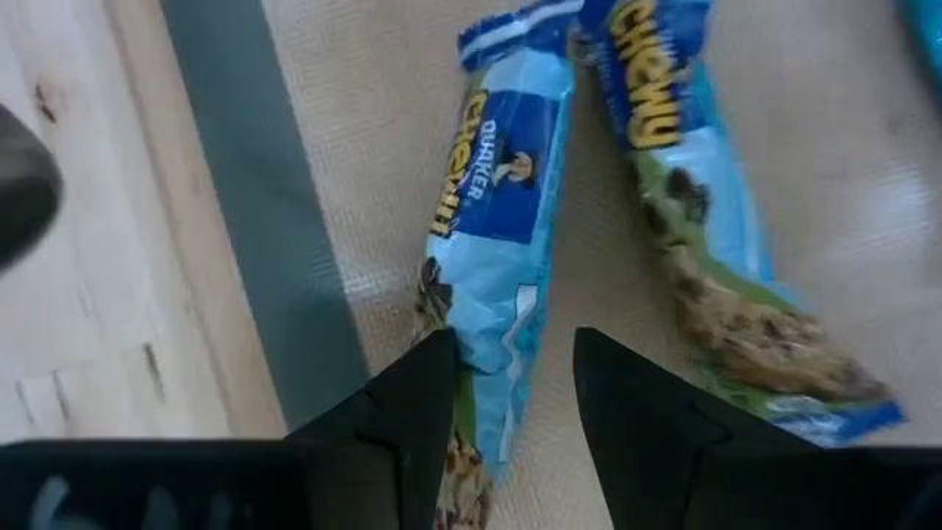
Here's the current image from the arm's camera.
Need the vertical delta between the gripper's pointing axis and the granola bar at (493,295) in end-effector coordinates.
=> up: 0.6 in
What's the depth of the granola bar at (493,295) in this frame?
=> about 4.0 in
